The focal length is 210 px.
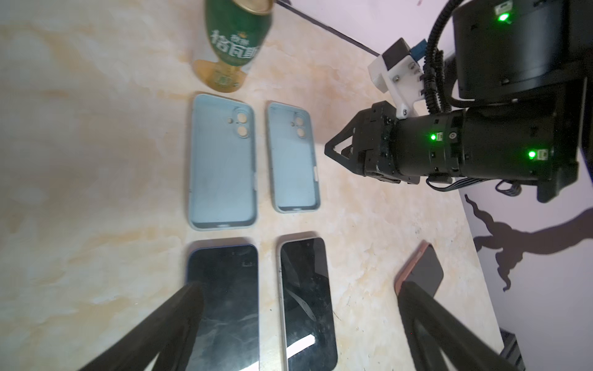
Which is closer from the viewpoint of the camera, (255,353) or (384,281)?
(255,353)

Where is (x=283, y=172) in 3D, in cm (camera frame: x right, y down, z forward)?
(-2.3, -0.6, 29.0)

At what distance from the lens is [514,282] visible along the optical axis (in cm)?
55.0

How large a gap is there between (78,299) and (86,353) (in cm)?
3.8

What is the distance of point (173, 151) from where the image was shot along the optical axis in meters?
0.222

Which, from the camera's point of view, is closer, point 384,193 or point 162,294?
point 162,294

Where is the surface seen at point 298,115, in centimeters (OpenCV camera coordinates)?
(-0.3, -9.1, 33.2)

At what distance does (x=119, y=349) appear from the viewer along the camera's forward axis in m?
0.053

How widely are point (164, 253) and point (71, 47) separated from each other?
204 millimetres

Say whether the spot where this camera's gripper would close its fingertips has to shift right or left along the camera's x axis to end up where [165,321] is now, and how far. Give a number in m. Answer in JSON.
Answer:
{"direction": "left", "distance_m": 0.041}

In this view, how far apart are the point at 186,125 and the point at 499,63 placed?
27.7cm

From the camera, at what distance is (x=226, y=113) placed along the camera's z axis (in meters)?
0.263

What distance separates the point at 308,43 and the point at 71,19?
1.052 feet

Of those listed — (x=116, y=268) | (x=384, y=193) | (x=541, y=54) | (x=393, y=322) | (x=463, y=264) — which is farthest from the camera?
(x=463, y=264)

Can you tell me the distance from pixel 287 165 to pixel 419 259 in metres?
0.307

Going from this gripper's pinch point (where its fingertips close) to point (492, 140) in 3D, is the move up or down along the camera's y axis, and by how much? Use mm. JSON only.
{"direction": "up", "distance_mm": 76}

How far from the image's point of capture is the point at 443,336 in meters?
0.072

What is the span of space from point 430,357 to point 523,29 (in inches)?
6.79

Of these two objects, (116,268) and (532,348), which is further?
(532,348)

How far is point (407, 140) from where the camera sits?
20.0 centimetres

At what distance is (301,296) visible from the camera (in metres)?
0.250

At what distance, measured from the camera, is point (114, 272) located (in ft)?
0.573

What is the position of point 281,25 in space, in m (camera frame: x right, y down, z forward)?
(-0.032, -0.248, 0.366)

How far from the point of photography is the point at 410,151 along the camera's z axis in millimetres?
198

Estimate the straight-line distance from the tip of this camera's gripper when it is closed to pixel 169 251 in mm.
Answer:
163

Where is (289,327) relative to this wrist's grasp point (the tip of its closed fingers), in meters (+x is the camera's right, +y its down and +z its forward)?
(-0.011, 0.108, 0.140)

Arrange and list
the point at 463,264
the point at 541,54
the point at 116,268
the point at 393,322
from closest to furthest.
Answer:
1. the point at 541,54
2. the point at 116,268
3. the point at 393,322
4. the point at 463,264
